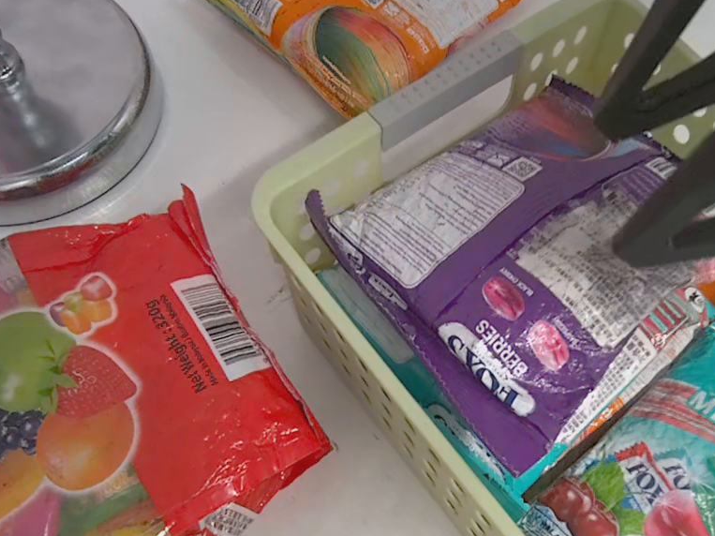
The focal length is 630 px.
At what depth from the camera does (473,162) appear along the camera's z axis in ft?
0.944

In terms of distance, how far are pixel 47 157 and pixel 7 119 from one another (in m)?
0.030

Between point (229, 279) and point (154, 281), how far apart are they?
0.234 ft

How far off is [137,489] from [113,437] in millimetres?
21

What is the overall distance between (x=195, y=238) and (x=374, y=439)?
116mm

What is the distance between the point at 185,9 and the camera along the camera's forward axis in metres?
0.428

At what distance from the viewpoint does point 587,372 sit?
0.771 ft

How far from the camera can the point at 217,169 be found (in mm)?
368

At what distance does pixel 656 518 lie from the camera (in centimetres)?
22.3

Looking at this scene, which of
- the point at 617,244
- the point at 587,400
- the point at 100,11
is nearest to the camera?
the point at 617,244

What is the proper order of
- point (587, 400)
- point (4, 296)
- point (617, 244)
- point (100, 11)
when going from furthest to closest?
point (100, 11)
point (4, 296)
point (587, 400)
point (617, 244)

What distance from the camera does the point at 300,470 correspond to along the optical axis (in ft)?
0.865

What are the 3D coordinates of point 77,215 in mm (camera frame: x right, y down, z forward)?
(-145, -22, 350)

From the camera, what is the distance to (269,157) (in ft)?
1.222

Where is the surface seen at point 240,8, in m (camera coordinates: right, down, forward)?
(-0.063, -0.131, 0.386)

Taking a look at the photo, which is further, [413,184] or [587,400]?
[413,184]

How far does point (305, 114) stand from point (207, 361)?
184 millimetres

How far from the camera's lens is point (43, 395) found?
9.41 inches

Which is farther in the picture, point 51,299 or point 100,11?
point 100,11

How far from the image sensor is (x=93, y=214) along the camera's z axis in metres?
0.352

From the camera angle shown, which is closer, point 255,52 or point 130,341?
point 130,341

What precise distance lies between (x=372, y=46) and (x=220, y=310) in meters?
0.180

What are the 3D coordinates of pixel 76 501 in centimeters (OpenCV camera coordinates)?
(-10.0, 8.0, 22.2)
